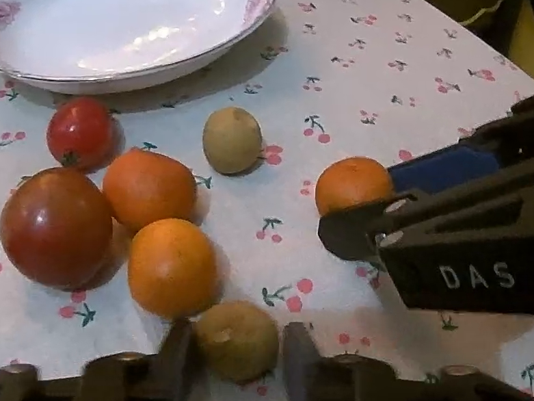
The large dark red tomato at (57, 220) is roughly 40 millimeters across.
The camera is separated from the bare flowered plate by 307 millimeters.
The segment joining the large dark red tomato at (57, 220) and the bare flowered plate at (133, 13) has a length of 196 millimeters.
